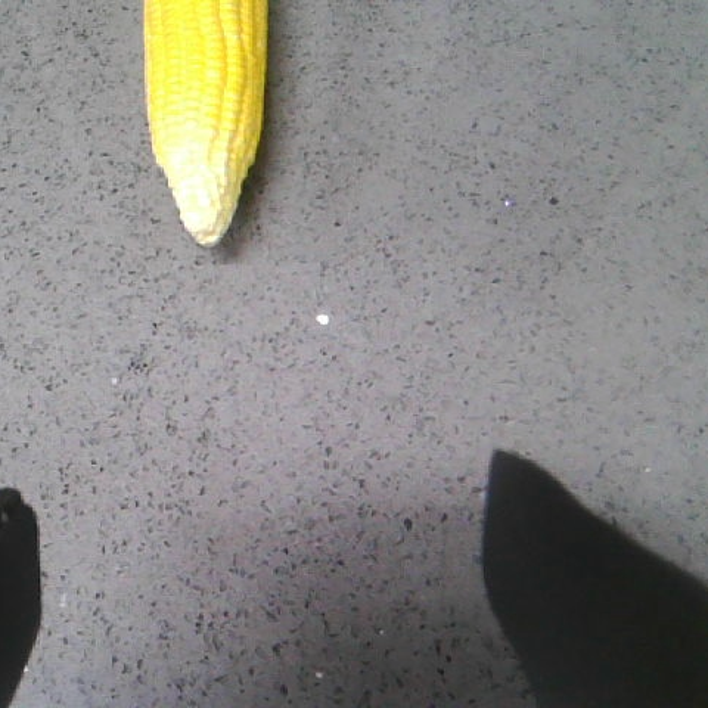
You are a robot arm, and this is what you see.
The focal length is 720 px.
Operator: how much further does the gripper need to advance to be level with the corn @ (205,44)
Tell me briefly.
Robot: Estimated 186 mm.
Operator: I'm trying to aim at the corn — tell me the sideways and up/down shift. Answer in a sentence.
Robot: Go 21 mm left and 77 mm up.
